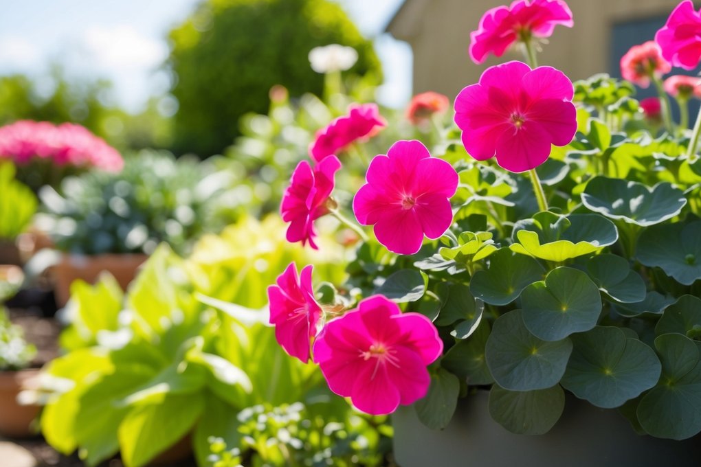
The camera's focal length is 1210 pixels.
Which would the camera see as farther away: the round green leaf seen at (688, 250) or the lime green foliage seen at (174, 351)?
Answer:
lime green foliage
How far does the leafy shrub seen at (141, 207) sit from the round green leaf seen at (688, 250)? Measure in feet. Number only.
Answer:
6.1
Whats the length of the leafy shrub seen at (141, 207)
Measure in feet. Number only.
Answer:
1.6
